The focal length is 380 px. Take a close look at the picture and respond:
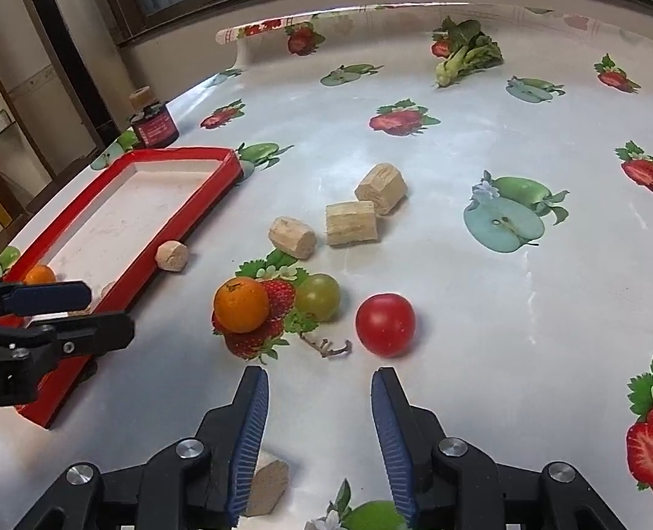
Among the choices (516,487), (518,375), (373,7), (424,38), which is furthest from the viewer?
(424,38)

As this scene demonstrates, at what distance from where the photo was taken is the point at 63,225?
368 mm

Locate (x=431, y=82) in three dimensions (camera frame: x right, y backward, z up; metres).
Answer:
(0.138, -0.440, 0.241)

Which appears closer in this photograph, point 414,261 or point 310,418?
point 310,418

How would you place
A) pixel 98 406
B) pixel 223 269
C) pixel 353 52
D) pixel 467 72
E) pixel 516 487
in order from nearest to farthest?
pixel 516 487
pixel 98 406
pixel 223 269
pixel 467 72
pixel 353 52

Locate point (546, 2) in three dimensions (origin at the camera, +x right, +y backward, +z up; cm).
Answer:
(70.5, -82.4, 84.5)

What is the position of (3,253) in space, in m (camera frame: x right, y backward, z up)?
(-0.447, -0.378, 0.022)

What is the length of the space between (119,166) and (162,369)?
32.5cm

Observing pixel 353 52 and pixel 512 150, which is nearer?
pixel 512 150

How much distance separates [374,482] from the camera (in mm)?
154

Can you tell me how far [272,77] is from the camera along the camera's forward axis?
22.88 inches

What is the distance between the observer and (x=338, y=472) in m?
0.161

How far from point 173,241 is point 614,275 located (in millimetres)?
330

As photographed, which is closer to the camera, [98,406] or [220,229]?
[98,406]

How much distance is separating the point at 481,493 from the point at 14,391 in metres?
0.145

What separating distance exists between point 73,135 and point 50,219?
76.04 inches

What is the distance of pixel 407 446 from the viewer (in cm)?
8.0

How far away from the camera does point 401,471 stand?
0.078 metres

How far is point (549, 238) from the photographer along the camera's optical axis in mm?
229

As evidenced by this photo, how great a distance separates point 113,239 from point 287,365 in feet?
0.821

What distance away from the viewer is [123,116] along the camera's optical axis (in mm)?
1771

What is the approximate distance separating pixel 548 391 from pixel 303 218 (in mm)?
213

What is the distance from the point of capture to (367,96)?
44.0 cm
